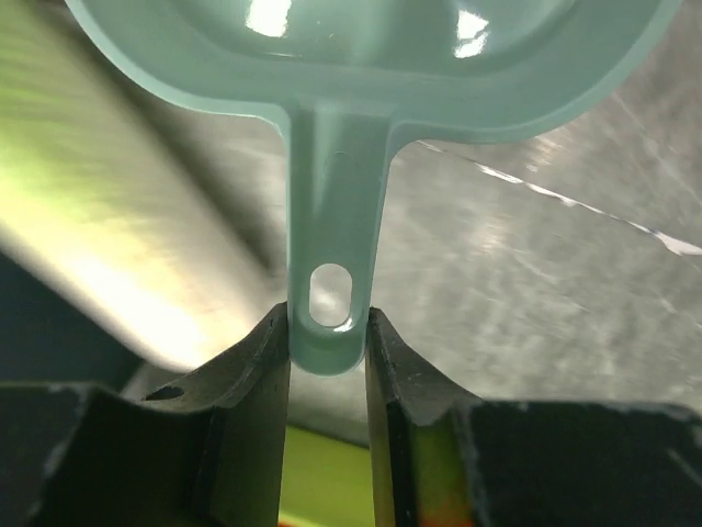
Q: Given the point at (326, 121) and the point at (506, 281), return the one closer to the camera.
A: The point at (326, 121)
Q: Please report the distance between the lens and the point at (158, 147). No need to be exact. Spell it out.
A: Twenty-one centimetres
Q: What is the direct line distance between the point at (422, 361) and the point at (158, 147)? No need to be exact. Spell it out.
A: Seventeen centimetres
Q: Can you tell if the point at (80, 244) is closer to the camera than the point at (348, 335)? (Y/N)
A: N
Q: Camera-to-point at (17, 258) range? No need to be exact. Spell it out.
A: Twenty-five centimetres
